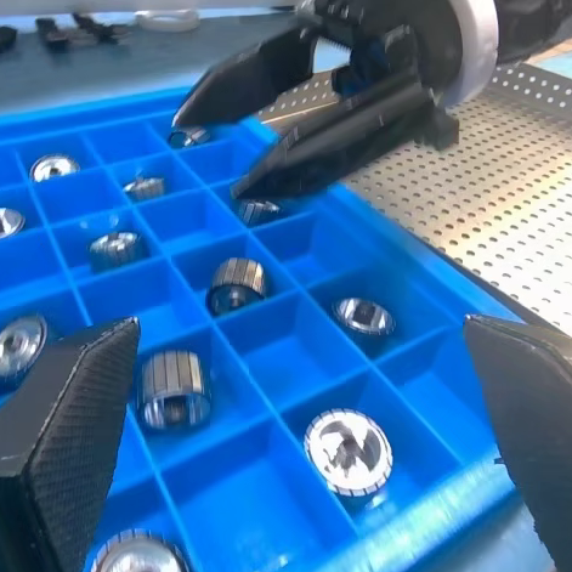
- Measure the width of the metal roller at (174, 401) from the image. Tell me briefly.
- Close to 0.031 m.
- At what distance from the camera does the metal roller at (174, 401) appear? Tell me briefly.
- Roughly 0.220 m.
